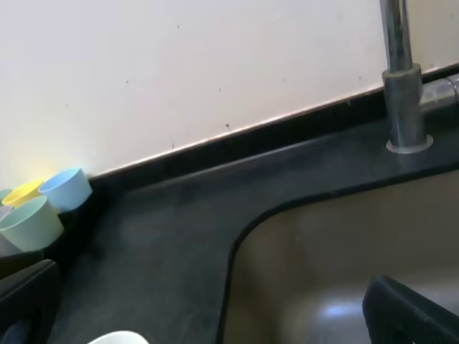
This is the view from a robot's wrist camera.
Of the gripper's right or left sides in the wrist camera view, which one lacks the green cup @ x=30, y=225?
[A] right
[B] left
[A]
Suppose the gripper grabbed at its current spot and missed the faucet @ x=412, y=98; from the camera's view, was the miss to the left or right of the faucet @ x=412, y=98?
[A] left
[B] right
[A]
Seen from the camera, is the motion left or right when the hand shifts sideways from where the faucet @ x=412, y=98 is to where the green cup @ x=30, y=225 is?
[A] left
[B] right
[A]
